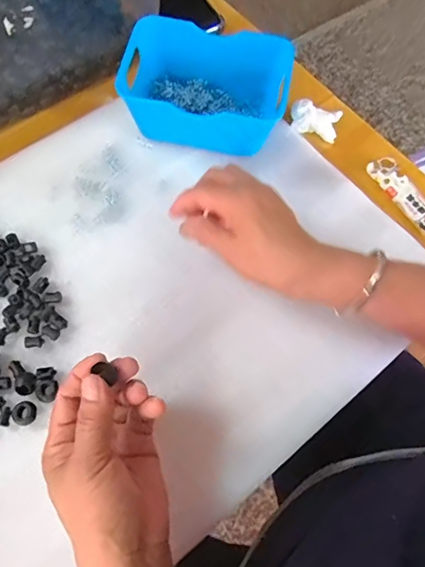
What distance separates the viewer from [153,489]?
0.30 metres

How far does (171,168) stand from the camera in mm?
444

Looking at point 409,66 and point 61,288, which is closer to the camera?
point 61,288

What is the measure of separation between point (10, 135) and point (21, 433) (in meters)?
0.31

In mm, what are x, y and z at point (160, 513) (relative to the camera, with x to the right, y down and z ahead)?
(-33, 147, 289)

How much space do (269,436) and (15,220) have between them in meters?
0.30

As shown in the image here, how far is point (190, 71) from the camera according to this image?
0.47 m

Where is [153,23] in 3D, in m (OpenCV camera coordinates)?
(-0.056, -0.247, 0.433)

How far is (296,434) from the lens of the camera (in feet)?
1.23

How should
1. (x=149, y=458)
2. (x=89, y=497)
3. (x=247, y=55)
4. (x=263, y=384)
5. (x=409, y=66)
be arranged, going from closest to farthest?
(x=89, y=497), (x=149, y=458), (x=263, y=384), (x=247, y=55), (x=409, y=66)

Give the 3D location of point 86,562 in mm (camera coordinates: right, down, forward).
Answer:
(-72, 158, 258)

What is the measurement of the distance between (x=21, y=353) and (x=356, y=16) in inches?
51.60

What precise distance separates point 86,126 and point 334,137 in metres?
0.26

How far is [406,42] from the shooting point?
1.28 metres

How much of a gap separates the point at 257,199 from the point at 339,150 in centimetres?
18.7

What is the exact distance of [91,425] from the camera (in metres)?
0.28

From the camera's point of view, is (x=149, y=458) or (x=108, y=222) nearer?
(x=149, y=458)

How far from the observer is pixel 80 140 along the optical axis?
1.495 ft

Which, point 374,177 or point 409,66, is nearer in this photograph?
point 374,177

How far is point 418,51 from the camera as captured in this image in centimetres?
127.4

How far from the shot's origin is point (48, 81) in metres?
0.45

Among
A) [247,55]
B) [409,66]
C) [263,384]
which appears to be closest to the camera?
[263,384]

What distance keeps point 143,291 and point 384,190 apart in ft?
0.85
